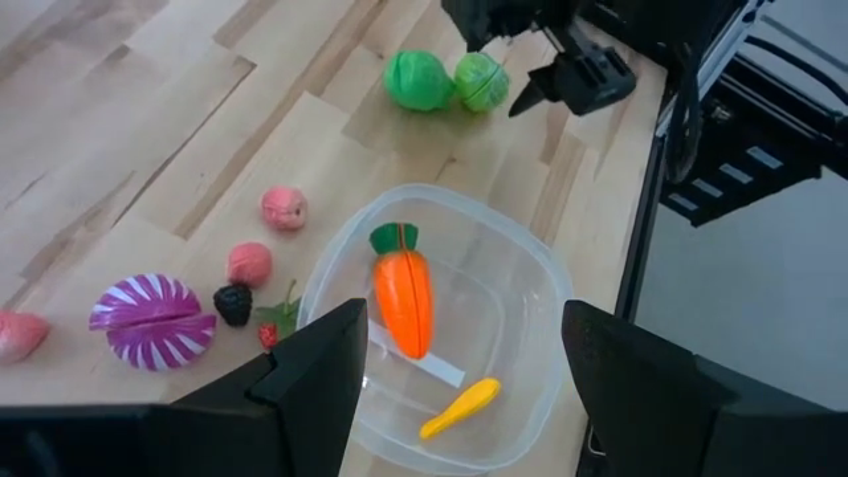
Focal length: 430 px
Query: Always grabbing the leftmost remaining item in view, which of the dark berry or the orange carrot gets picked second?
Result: The orange carrot
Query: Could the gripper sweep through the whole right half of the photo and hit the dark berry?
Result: No
